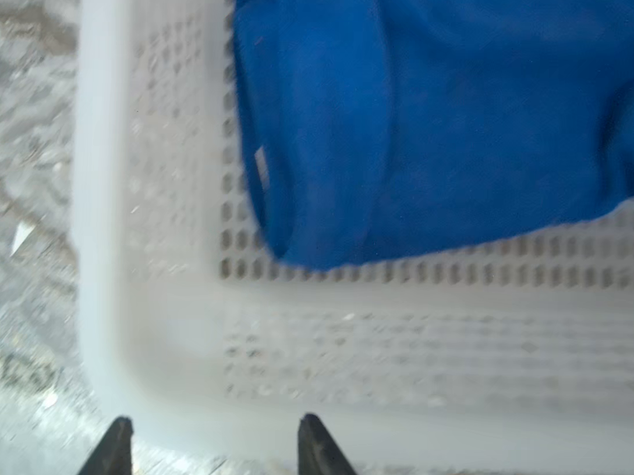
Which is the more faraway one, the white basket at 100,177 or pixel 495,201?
pixel 495,201
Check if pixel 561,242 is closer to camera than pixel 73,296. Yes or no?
no
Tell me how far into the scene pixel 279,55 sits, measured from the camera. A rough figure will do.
216 mm
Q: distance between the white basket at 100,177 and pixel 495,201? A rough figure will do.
215 mm
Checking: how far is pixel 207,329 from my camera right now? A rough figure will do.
229 mm
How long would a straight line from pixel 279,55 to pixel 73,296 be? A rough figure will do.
180 mm
